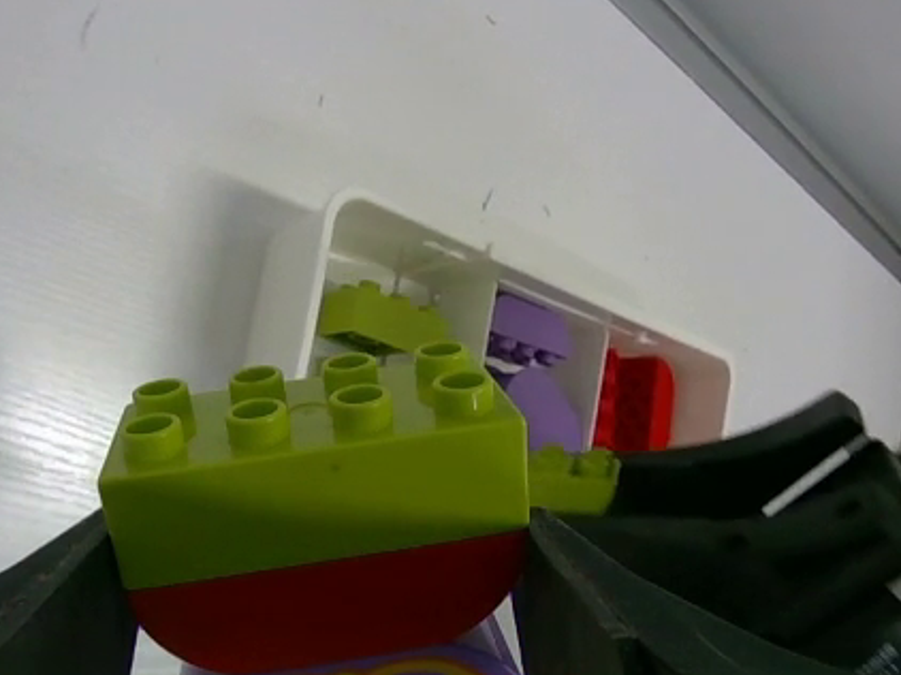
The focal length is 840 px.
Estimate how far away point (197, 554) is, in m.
0.13
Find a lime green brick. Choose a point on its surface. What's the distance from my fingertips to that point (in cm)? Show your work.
Where the fingertips would meet: at (328, 522), depth ≈ 14.9 cm
Lime green brick: at (366, 458), depth ≈ 12.2 cm
Forward = object depth - fingertip depth = 12.2 - 14.9 = -2.7 cm
Right of the fingertips ≈ 0.7 cm
Down from the fingertips ≈ -1.3 cm
Distance = √(forward² + right² + down²) = √((-2.7)² + 0.7² + (-1.3)²) = 3.1 cm
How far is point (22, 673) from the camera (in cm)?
9.3
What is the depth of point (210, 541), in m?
0.12
